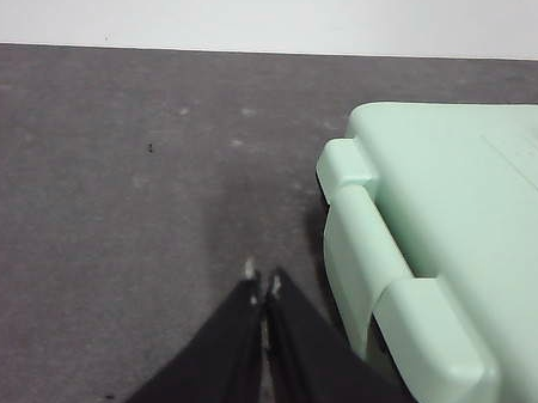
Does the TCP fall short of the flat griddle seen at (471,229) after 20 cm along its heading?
No
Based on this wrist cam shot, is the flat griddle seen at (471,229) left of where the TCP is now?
No
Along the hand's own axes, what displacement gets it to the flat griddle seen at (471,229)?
Right by 8.8 cm, down by 4.1 cm, forward by 10.6 cm
